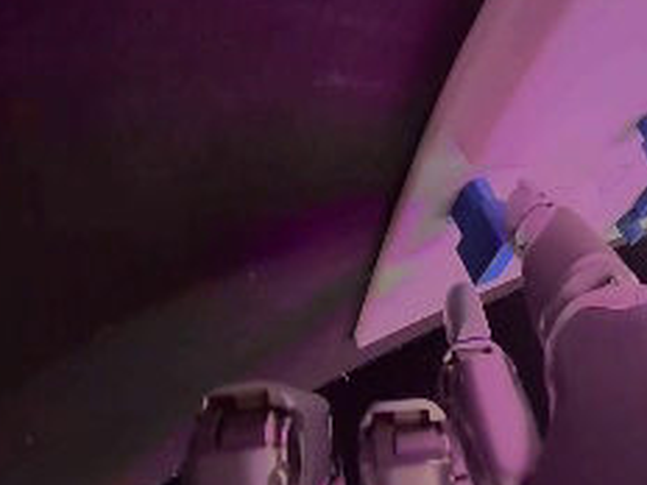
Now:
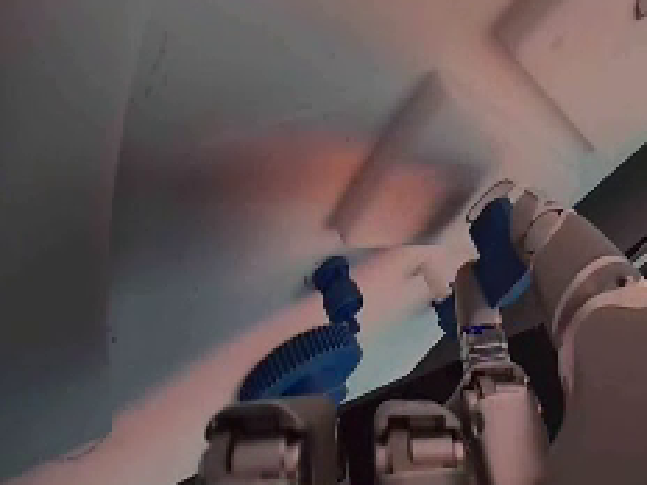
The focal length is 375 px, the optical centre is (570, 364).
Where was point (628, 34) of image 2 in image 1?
out of view
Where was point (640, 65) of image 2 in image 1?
out of view
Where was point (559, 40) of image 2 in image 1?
out of view
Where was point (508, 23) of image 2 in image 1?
out of view
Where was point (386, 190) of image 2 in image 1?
out of view
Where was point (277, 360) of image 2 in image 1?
out of view
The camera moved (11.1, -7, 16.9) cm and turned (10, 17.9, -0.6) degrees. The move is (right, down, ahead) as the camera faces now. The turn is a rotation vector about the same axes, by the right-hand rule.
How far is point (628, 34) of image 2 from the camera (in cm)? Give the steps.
Same point in image 1: out of view, so can't triangulate
Estimated depth ≈ 10.2 cm
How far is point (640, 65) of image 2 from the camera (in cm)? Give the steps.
Same point in image 1: out of view, so can't triangulate
Estimated depth ≈ 12.4 cm
